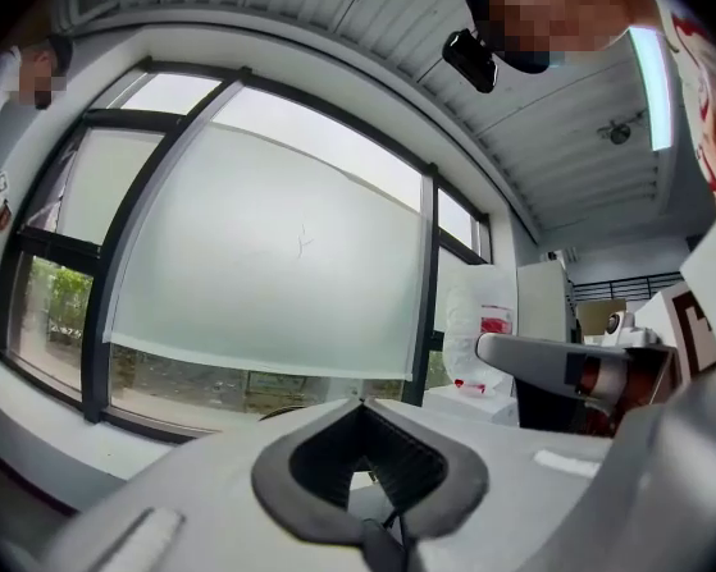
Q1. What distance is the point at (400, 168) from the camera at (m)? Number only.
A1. 1.379

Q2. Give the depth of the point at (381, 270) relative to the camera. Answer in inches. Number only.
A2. 44.8

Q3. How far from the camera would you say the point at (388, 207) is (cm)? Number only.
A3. 123.9

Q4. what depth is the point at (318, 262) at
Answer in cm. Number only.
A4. 95.9

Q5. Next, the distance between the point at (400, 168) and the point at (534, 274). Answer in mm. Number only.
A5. 1424

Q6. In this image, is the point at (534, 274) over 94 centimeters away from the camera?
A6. Yep

